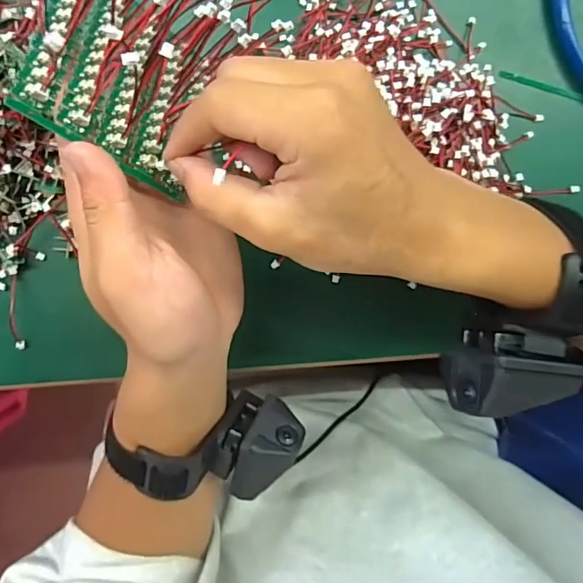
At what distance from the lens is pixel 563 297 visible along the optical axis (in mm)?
210

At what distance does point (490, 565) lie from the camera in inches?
11.18

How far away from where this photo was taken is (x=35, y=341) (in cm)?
32.0

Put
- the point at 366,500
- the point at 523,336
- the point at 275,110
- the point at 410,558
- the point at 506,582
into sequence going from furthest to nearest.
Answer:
the point at 366,500, the point at 410,558, the point at 506,582, the point at 523,336, the point at 275,110

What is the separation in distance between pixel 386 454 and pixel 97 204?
0.889 feet

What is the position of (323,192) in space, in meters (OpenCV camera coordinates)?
(0.011, -0.036, 0.166)

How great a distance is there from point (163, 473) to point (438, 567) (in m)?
0.156

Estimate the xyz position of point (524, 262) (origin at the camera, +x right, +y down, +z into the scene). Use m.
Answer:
(0.094, -0.016, 0.206)

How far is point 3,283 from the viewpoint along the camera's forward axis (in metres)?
0.310

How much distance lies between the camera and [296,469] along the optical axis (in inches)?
16.24

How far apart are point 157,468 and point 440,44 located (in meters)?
0.300

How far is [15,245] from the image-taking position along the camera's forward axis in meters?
0.301

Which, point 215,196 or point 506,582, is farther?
point 506,582

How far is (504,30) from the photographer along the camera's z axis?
307mm

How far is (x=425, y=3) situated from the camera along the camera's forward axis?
30.2 centimetres

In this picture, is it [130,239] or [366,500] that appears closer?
[130,239]

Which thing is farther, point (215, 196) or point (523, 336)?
point (523, 336)

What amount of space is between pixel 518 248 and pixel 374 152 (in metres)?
0.081

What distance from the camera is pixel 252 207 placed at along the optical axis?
0.603 ft

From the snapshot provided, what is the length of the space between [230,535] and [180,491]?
13.2 centimetres

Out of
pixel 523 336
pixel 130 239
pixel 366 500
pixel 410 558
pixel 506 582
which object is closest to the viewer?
pixel 130 239

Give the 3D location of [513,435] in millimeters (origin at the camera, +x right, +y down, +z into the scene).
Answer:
(290, 173, 716)

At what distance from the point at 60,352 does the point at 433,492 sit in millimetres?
248
